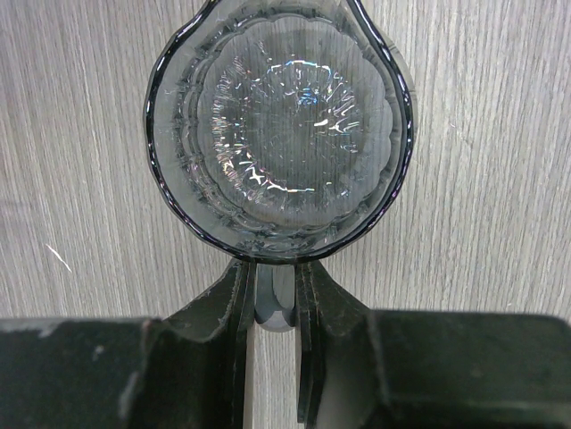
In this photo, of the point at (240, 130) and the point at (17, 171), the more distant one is the point at (17, 171).
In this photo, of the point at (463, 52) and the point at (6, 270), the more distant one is the point at (6, 270).
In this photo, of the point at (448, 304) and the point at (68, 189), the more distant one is the point at (68, 189).
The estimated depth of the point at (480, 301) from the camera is 8in.
